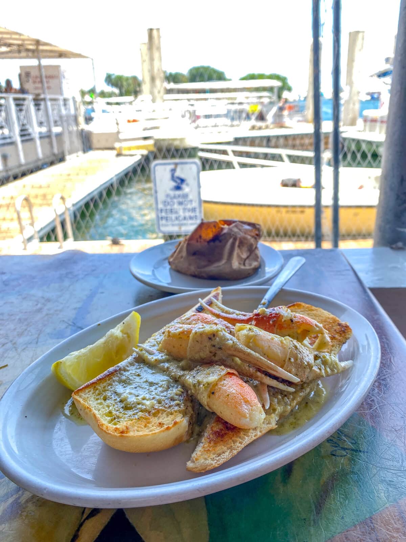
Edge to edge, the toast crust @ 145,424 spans 6 centimetres.
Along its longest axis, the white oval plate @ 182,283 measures 16 centimetres.
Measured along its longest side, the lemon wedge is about 7 centimetres.
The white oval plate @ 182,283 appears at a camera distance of 56 centimetres.
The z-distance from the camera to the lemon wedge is 38 centimetres.
